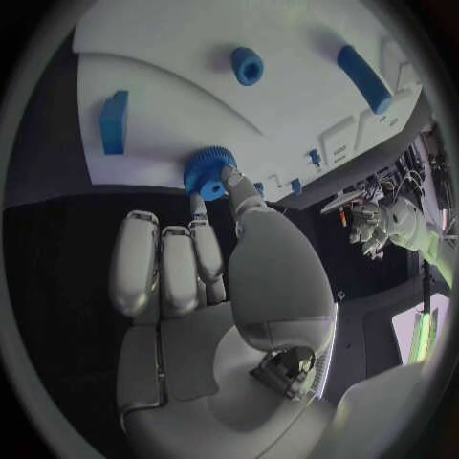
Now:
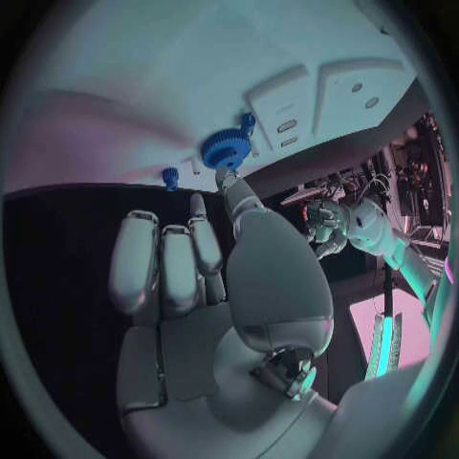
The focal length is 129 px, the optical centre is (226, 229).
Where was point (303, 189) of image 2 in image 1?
[342, 195]
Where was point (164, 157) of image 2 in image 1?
[259, 173]
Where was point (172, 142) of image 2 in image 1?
[269, 163]
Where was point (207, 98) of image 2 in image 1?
[300, 138]
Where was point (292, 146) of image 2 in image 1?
[339, 161]
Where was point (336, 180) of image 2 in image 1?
[374, 181]
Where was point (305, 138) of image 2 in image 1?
[348, 153]
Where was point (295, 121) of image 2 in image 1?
[345, 146]
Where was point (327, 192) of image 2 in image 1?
[366, 195]
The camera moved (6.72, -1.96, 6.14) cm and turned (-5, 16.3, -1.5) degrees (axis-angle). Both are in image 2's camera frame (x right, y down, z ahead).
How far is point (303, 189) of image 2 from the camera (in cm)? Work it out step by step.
Match in image 1: (342, 195)
Lens distortion: too large to triangulate
Depth by eye ≈ 127.7 cm
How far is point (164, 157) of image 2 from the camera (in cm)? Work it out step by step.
Match in image 1: (259, 173)
Lens distortion: too large to triangulate
Depth by eye ≈ 12.5 cm
